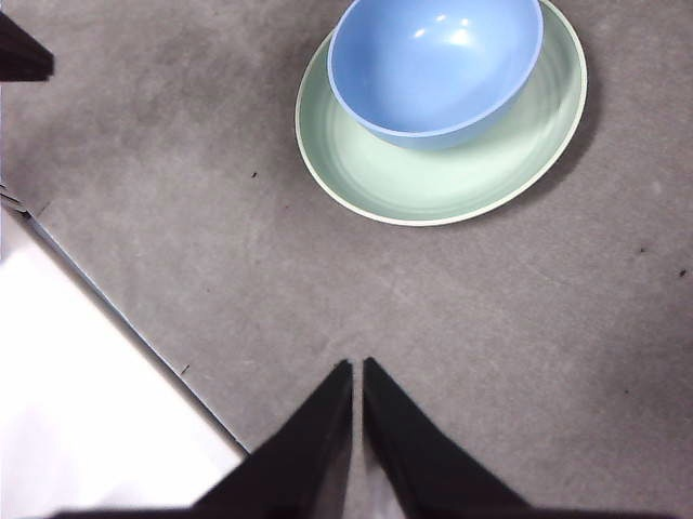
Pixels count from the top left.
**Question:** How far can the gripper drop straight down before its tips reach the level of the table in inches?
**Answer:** The drop is 7.6 inches.

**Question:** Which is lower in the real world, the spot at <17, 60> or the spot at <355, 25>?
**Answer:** It's the spot at <355, 25>.

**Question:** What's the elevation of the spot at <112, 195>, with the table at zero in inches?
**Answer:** Its height is 0.0 inches.

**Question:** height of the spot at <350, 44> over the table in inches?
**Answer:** It's 1.8 inches up.

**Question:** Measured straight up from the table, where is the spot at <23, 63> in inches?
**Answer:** It's 7.4 inches up.

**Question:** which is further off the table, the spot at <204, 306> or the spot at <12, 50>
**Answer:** It's the spot at <12, 50>.

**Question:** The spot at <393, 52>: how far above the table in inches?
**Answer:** Its height is 0.8 inches.

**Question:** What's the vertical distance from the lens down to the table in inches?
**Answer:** The camera is at 12.4 inches.

